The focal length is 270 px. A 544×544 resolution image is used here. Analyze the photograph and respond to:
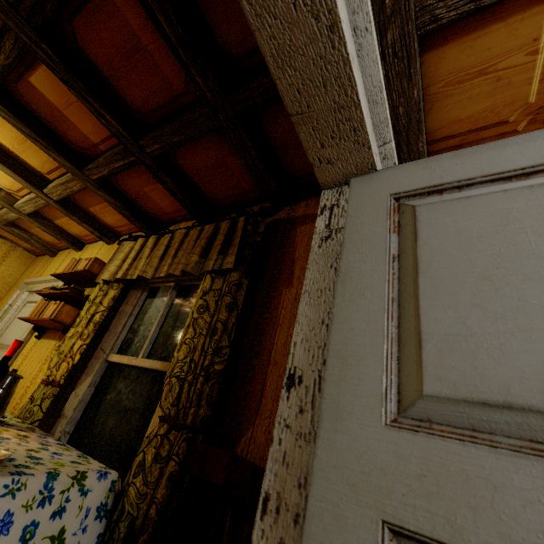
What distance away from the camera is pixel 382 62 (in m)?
1.28

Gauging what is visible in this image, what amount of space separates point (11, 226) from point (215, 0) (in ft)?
14.5

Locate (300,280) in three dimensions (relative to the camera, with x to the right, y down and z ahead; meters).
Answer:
(0.18, 0.06, 1.71)

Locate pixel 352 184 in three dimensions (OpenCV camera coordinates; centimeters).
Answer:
(30, -33, 103)

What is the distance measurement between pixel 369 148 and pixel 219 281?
1.24 metres

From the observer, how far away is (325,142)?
0.96m

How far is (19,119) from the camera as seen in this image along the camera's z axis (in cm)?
212

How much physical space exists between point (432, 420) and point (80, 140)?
9.81 ft

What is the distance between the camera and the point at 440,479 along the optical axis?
48 cm

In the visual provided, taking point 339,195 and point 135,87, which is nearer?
point 339,195

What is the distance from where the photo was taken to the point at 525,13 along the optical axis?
3.71 feet

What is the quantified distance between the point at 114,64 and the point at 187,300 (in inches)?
65.2

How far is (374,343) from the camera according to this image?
67 centimetres

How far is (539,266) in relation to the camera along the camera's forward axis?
593 millimetres

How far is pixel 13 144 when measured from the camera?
8.36 ft

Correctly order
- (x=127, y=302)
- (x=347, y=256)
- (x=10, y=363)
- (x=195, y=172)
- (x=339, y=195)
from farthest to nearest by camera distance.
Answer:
(x=10, y=363) → (x=127, y=302) → (x=195, y=172) → (x=339, y=195) → (x=347, y=256)

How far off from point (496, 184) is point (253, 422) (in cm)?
136

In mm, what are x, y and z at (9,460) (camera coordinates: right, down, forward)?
(-1087, 781, 1128)

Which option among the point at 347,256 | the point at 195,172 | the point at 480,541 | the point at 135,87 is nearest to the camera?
the point at 480,541

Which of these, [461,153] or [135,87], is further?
[135,87]

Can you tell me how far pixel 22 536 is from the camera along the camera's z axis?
0.96 m

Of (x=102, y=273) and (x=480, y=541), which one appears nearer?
(x=480, y=541)

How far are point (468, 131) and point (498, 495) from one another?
1781mm
